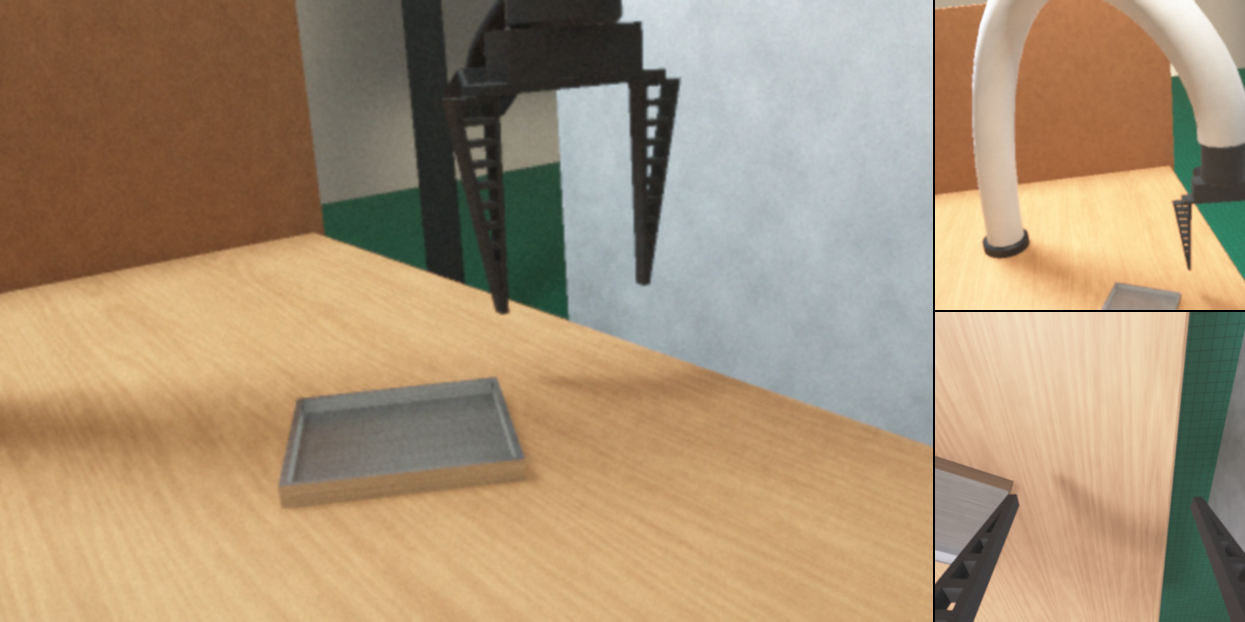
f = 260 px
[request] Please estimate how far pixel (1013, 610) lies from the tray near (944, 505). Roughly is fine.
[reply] around 16cm
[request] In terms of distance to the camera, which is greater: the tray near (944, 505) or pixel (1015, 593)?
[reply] pixel (1015, 593)
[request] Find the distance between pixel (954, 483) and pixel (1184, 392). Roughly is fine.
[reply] around 80cm
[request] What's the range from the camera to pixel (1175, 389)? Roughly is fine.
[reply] around 14cm
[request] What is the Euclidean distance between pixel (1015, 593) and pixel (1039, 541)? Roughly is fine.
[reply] around 9cm
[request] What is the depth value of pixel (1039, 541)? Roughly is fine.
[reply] around 22cm
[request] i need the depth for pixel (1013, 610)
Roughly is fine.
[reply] around 29cm
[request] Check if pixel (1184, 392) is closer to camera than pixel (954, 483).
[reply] no
